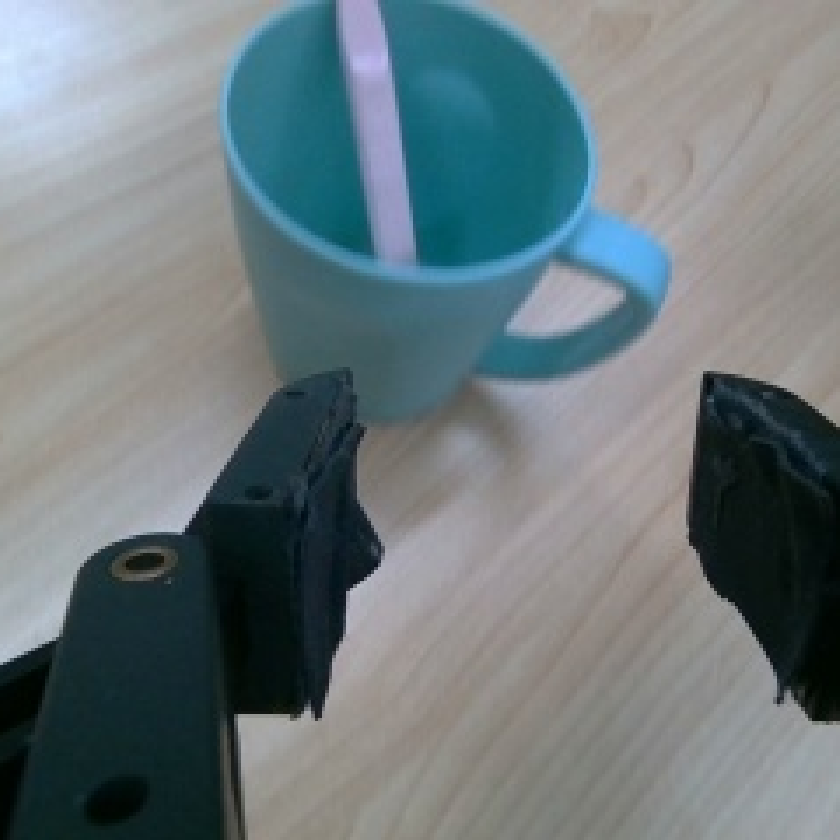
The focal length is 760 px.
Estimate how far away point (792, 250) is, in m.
0.321
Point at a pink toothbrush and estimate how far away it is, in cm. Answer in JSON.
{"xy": [383, 201], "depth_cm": 18.5}
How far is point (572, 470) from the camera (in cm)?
26.0
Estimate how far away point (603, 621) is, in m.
0.241
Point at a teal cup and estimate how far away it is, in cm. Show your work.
Position in the image: (397, 323)
Opposite edges: (241, 243), (594, 141)
Size in pixels = √((594 − 241)² + (243 − 141)²) = 367 px
Real size ≈ 8.7 cm
Depth = focal length × real size / size in pixels = 760 × 8.7 / 367 = 18.0 cm
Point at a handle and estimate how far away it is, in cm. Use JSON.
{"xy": [614, 253], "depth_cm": 18.5}
